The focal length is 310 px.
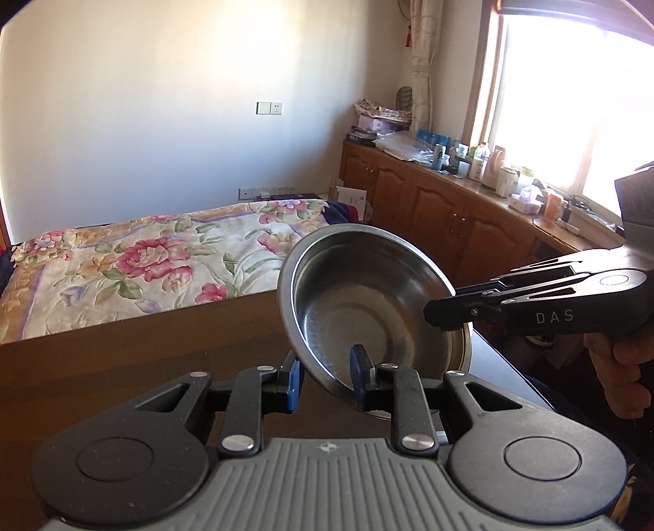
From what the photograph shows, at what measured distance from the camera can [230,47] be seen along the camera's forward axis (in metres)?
1.335

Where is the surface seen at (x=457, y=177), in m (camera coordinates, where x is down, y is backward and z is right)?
(-0.549, -1.420, 0.656)

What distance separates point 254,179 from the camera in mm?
1918

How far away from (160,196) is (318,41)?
56.91 inches

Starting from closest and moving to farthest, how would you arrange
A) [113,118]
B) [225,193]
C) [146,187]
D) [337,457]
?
[337,457]
[113,118]
[146,187]
[225,193]

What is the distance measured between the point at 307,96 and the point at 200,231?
1.291m

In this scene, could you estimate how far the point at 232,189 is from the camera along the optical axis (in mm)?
1883

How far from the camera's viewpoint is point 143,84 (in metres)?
1.213

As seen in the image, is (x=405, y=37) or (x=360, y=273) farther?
(x=405, y=37)

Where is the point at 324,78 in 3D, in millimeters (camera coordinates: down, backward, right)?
(-1374, -1706, -42)

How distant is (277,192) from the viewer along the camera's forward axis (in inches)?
80.47

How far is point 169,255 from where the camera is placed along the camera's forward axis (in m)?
0.905

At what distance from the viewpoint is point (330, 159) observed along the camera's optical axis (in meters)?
2.082

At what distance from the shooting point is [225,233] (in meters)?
1.079

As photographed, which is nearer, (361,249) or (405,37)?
(361,249)

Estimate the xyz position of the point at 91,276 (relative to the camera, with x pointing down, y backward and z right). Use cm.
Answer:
(-2.2, -73.4, -75.1)

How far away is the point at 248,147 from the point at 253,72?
0.511m

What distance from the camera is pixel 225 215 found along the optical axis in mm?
1180

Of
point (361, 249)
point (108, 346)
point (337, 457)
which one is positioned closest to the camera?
point (337, 457)

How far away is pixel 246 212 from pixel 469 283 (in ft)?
3.479

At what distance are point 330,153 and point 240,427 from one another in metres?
2.216

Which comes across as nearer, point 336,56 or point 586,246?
point 586,246

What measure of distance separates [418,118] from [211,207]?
149.3cm
